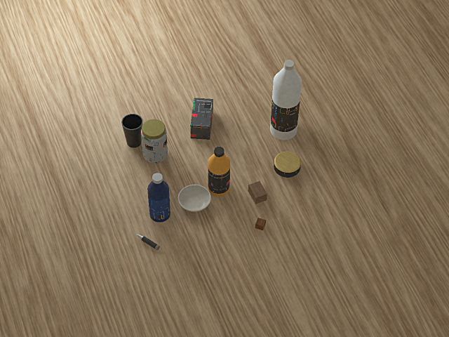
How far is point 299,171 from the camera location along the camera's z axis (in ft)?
10.486

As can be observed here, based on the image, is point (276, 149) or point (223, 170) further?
point (276, 149)

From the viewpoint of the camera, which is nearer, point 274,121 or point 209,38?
point 274,121

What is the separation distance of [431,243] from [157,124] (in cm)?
91.2

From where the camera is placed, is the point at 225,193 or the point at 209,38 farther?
the point at 209,38

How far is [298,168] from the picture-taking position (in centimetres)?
316.4

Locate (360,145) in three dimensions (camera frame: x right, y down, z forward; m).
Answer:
(0.439, -0.074, 3.264)

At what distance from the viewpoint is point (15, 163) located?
3205 mm

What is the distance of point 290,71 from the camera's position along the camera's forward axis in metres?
3.065

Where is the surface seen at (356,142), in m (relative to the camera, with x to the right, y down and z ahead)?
(0.429, -0.083, 3.271)

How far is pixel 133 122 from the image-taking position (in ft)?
10.593

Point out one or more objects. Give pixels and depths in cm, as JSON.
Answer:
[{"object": "block", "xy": [257, 192], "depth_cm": 310.2}, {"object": "bottle", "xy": [158, 199], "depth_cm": 297.6}]

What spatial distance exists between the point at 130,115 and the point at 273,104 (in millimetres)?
457

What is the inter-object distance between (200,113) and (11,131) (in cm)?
61.9

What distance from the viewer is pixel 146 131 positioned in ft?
10.229

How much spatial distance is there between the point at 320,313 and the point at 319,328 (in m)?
0.050

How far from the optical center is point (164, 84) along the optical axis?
3421 mm

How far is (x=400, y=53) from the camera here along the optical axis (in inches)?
138.70
